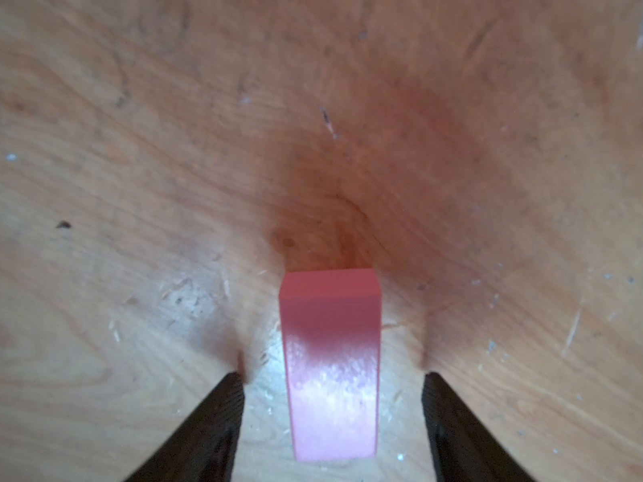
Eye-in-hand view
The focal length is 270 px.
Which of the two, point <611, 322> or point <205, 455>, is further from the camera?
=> point <611, 322>
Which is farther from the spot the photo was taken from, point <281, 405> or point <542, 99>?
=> point <281, 405>
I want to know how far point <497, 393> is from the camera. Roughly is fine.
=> 11 centimeters
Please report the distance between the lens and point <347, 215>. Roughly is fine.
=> 8 centimeters
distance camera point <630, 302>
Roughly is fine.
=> 10 centimeters
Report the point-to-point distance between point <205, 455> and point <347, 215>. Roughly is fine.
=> 7 centimeters
